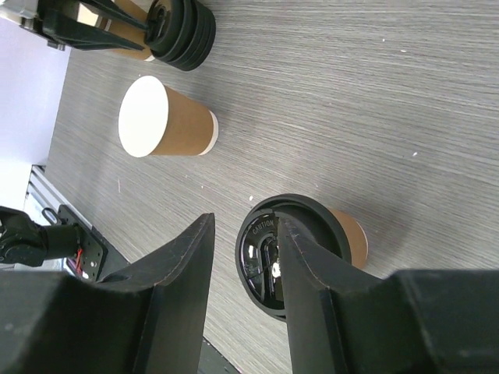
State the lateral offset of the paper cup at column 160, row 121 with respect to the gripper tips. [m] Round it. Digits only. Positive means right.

-0.09

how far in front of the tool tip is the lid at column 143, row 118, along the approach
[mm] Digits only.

184

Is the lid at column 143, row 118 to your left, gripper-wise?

Yes.

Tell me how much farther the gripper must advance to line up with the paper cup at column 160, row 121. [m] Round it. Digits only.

0.17

